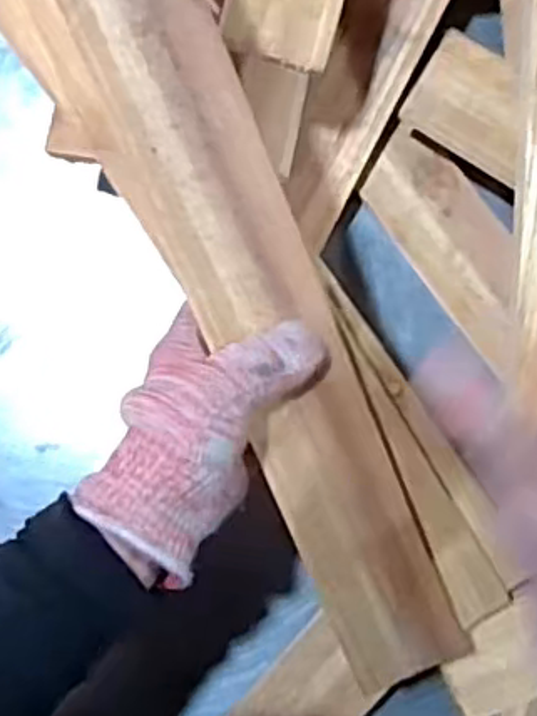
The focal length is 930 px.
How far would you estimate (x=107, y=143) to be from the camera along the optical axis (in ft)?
1.358

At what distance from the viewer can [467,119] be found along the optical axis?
1.839 ft

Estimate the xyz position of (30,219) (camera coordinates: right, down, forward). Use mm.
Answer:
(-160, -93, 628)

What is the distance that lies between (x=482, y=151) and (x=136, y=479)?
0.295 metres

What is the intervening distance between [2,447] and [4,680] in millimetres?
253

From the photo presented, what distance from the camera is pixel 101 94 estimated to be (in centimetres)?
40.4

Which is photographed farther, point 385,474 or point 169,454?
point 385,474

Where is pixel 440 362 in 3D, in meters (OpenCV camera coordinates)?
(0.110, 0.003, 0.596)

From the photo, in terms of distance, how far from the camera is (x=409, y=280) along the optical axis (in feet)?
2.016

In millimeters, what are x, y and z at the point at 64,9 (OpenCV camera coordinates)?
(-87, -148, 396)

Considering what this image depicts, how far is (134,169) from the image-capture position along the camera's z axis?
414 millimetres

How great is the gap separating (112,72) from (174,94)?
28mm

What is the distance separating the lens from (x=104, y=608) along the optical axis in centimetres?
40.5

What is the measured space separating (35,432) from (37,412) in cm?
1.3

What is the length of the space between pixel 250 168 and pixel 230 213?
2.2cm

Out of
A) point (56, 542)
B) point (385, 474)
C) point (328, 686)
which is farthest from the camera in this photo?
point (328, 686)

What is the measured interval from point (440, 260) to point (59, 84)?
0.278m

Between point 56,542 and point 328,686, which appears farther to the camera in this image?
point 328,686

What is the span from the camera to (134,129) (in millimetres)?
408

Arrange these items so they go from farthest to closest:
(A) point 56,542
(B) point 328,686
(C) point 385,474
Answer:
1. (B) point 328,686
2. (C) point 385,474
3. (A) point 56,542

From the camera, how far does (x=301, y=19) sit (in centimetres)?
49.3

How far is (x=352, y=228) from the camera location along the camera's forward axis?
0.614m
